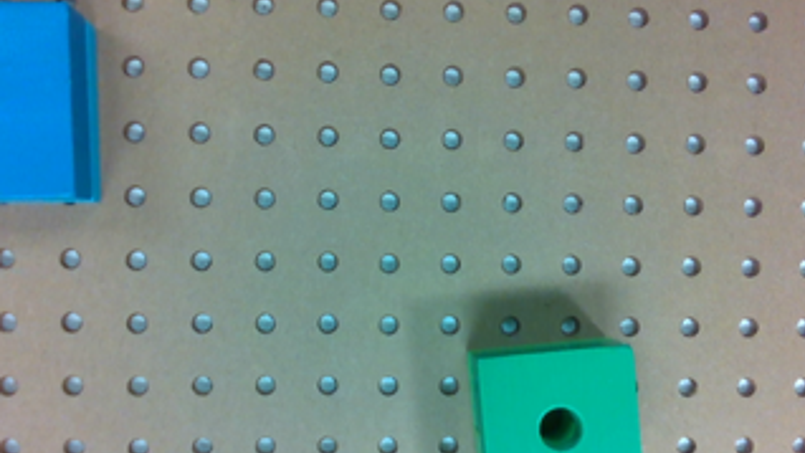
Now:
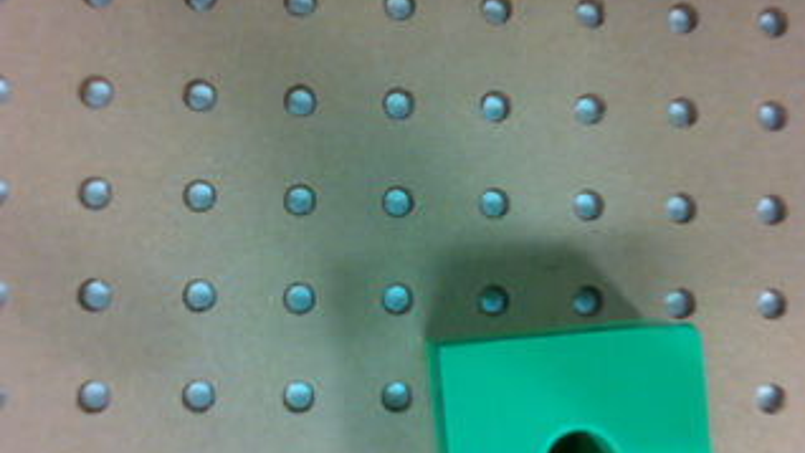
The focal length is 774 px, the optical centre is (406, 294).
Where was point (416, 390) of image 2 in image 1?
[461, 382]
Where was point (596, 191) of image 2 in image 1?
[576, 255]
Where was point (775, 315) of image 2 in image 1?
[692, 334]
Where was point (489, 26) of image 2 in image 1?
[509, 152]
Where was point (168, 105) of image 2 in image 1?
[309, 205]
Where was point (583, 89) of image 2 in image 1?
[568, 190]
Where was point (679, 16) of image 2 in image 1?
[633, 140]
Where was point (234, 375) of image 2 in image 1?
[349, 372]
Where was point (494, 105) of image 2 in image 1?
[512, 200]
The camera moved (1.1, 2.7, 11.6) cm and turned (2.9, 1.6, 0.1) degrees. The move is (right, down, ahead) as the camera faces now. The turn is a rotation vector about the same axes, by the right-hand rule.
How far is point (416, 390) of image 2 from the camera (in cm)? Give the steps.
Match in image 1: (461, 382)
Lens distortion: small
Without the rotation = (461, 382) rotated by (-2.9, -1.6, -0.1) degrees = (440, 422)
Parallax in y = 422 - 390 = 32 px
Pixels from centre = 422 - 294 = 128 px
Depth = (focal length × move down - pixels from centre × move ahead) / parallax = (774 × 2.7 - 128 × 11.6) / 32 = (2089.8 - 1484.8) / 32 = 605 / 32 = 18.9 cm
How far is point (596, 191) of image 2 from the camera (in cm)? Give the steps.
Match in image 1: (576, 255)
Lens distortion: small
Without the rotation = (576, 255) rotated by (-2.9, -1.6, -0.1) degrees = (553, 294)
Parallax in y = 294 - 191 = 103 px
Pixels from centre = 294 - 294 = 0 px
Depth = (focal length × move down - pixels from centre × move ahead) / parallax = (774 × 2.7 - 0 × 11.6) / 103 = (2089.8 - 0) / 103 = 2089.8 / 103 = 20.3 cm
